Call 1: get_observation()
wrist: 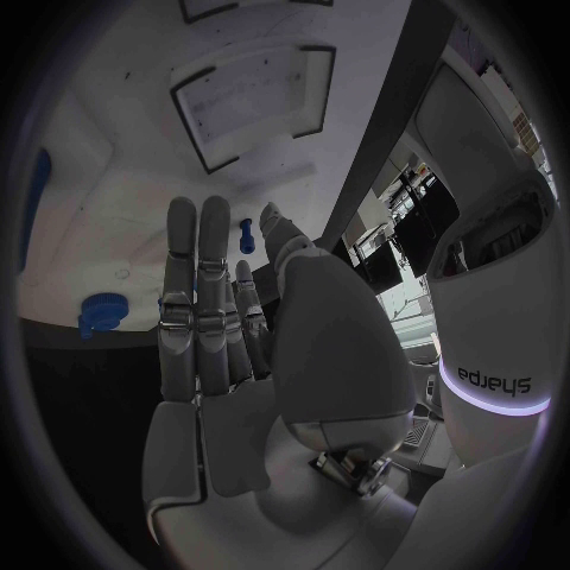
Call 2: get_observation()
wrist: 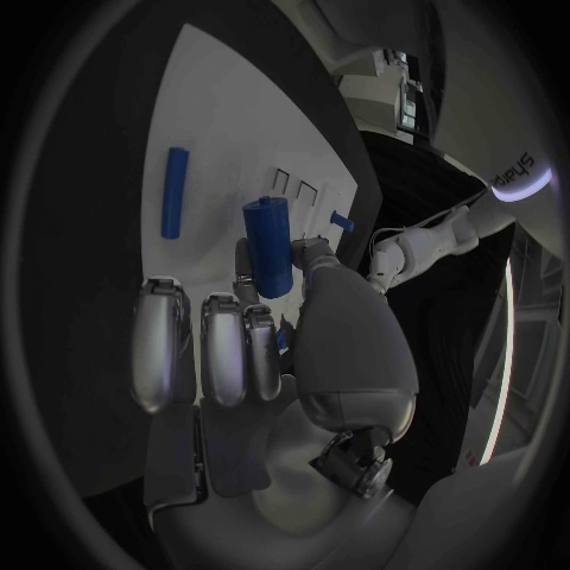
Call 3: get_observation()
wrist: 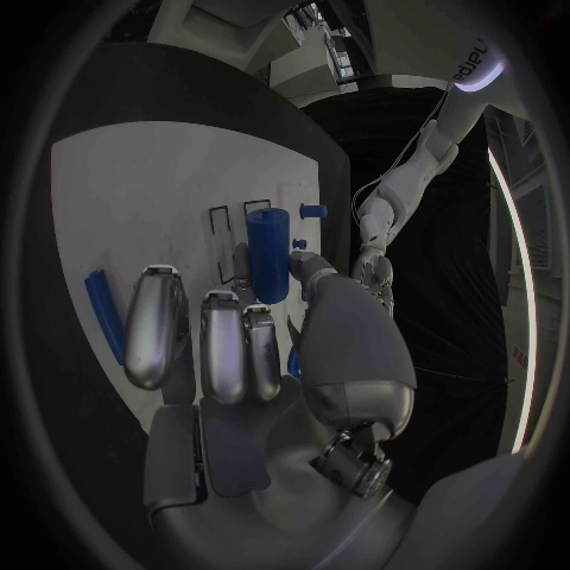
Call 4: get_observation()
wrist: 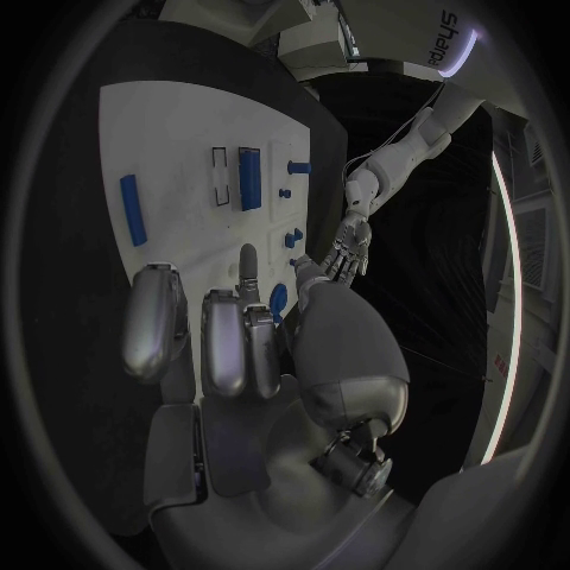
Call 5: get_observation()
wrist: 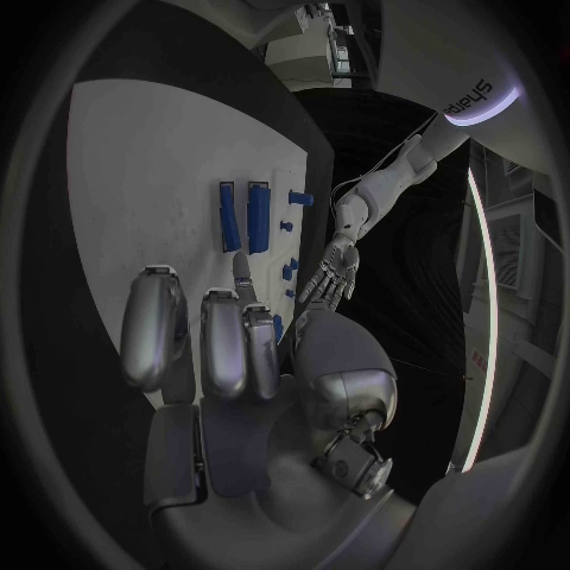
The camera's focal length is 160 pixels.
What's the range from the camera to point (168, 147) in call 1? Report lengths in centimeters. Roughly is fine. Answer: 6 cm
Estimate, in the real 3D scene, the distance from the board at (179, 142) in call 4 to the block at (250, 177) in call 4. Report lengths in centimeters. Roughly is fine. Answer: 9 cm
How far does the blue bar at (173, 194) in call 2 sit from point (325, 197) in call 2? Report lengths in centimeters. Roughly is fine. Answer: 22 cm
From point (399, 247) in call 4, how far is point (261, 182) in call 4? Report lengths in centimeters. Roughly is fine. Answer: 97 cm
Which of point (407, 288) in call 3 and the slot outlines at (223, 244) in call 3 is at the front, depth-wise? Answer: the slot outlines at (223, 244) in call 3
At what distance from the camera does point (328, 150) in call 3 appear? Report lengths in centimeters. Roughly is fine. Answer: 35 cm
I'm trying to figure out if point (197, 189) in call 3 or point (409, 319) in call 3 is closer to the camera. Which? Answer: point (197, 189) in call 3
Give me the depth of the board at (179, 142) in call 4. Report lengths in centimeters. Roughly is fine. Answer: 12 cm
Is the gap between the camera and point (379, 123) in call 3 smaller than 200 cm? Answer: yes
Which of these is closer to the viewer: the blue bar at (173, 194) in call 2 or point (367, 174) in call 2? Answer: the blue bar at (173, 194) in call 2
